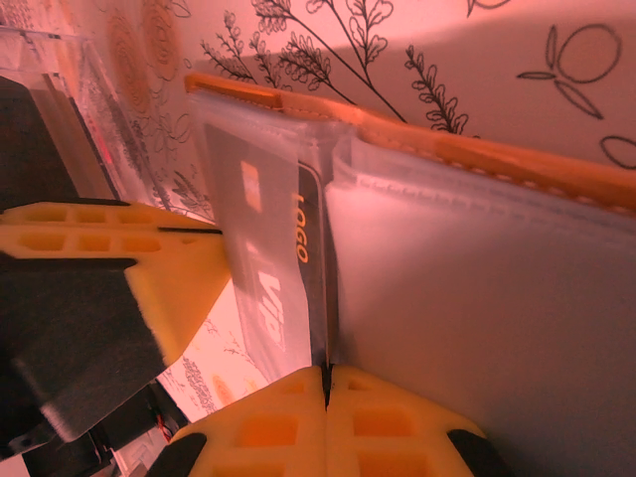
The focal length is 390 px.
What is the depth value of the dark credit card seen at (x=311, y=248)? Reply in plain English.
From the lens, the dark credit card seen at (x=311, y=248) is about 3.3 in away.
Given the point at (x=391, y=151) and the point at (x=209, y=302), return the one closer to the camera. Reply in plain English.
Depth-wise, of the point at (x=391, y=151) and the point at (x=209, y=302), the nearer is the point at (x=391, y=151).
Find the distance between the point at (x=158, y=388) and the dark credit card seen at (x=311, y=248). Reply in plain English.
Between the point at (x=158, y=388) and the dark credit card seen at (x=311, y=248), the distance is 17.0 in.
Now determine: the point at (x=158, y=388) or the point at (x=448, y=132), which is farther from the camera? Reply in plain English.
Of the point at (x=158, y=388) and the point at (x=448, y=132), the one farther from the camera is the point at (x=158, y=388).
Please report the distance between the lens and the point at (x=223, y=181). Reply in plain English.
The point at (x=223, y=181) is at a depth of 4.4 in.
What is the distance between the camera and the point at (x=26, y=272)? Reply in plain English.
The point at (x=26, y=272) has a depth from the camera of 3.4 in.
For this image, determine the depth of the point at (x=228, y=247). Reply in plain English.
In camera coordinates, the point at (x=228, y=247) has a depth of 4.9 in.
